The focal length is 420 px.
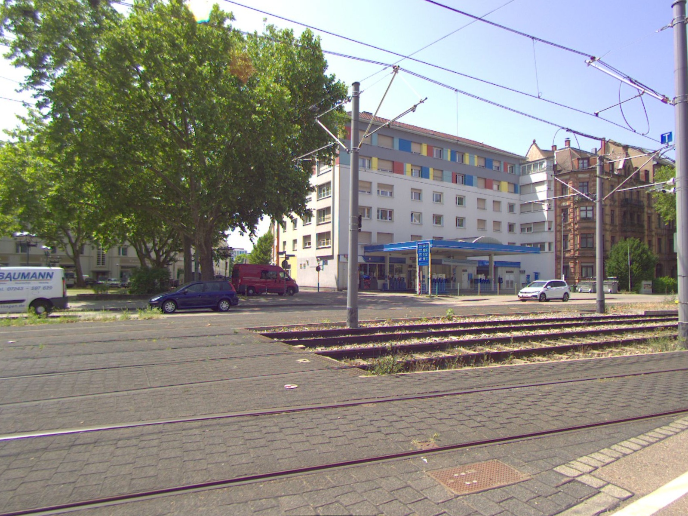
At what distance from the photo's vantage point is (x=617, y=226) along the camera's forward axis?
6050 centimetres

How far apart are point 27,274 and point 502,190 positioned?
58.6 metres

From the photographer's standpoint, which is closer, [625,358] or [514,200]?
[625,358]

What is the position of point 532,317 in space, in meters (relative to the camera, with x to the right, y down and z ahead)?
(7.14, 2.16, 16.13)

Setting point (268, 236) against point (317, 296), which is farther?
point (268, 236)

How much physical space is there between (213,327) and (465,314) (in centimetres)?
1046

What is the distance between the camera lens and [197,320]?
1233 cm

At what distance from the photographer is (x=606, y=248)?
54.9 meters

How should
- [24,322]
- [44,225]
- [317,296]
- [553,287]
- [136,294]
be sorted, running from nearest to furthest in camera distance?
[24,322], [136,294], [317,296], [553,287], [44,225]

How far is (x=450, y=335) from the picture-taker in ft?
37.4

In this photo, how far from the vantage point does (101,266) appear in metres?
71.2

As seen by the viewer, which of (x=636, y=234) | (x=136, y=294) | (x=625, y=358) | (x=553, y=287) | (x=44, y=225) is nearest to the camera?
(x=625, y=358)

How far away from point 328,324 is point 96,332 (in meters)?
6.25

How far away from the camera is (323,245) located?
4905cm

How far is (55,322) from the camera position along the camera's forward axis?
1137 centimetres

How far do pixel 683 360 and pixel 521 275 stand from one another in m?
59.1

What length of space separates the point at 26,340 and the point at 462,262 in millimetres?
42796

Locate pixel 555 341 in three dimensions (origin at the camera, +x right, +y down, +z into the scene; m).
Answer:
(5.38, 2.03, 10.86)

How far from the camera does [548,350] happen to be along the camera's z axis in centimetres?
899

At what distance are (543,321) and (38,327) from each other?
14510 millimetres

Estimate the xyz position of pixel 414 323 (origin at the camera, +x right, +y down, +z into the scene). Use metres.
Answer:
(2.20, 1.94, 13.19)

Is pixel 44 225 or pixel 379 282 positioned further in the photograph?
pixel 44 225

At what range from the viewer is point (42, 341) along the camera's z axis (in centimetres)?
837
